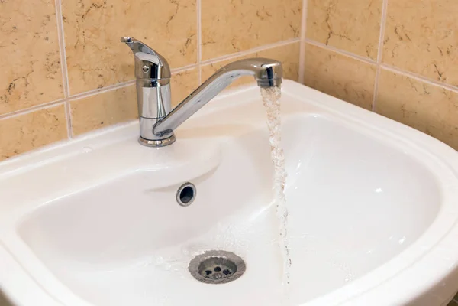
### how wide the faucet lever handle at (147, 60) is? I need it in inches. Just the number.
1.4

### How long is the drain strainer cover at (217, 267)? I need it in inches. Just the number.
2.8

### For the marbled ceramic tile at (272, 53) and the chrome faucet at (198, 98), which is farther from the camera?
marbled ceramic tile

